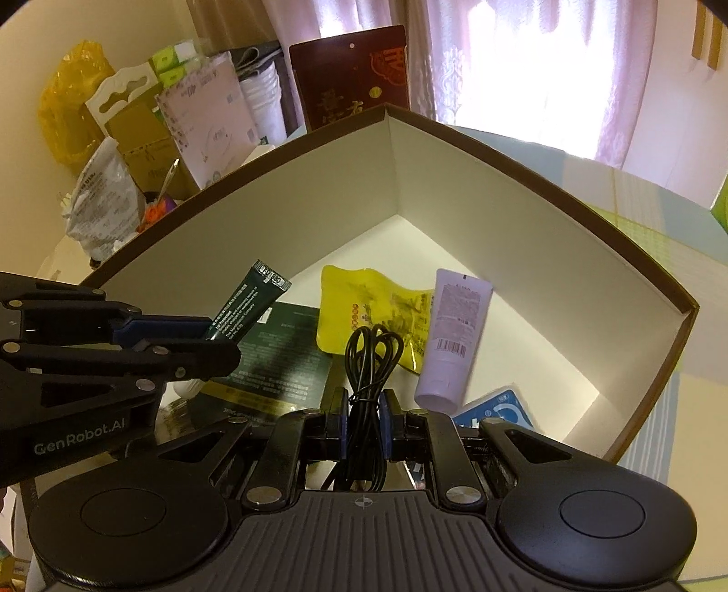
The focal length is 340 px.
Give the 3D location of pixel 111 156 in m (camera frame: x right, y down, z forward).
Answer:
(-0.688, -0.429, 0.658)

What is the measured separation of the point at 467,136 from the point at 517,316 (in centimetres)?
13.6

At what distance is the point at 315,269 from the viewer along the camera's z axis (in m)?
0.291

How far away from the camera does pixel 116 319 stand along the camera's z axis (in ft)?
0.417

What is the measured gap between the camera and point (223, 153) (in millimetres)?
958

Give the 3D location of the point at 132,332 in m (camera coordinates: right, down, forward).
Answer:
(-0.106, 0.008, 0.129)

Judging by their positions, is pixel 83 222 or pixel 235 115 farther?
pixel 235 115

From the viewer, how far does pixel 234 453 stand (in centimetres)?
7.2

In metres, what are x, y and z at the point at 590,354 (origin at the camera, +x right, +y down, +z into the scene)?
(0.151, 0.027, 0.189)

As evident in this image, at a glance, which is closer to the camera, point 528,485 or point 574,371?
point 528,485

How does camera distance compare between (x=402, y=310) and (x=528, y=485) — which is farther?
(x=402, y=310)

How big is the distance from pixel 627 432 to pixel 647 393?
0.022 metres

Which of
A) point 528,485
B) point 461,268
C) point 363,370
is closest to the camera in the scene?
point 528,485

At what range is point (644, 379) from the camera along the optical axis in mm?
113

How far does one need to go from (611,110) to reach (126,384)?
140.1cm

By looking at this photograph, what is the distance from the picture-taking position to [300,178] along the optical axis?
22.6cm

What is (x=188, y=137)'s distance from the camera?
0.786 m

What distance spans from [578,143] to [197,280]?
1372 mm

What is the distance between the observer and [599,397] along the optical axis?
0.192 m

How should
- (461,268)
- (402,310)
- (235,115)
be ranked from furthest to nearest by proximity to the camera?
(235,115) → (461,268) → (402,310)

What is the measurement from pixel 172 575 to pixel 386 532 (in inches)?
1.39

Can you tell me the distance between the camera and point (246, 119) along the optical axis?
3.397 ft

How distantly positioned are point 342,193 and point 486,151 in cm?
12.1
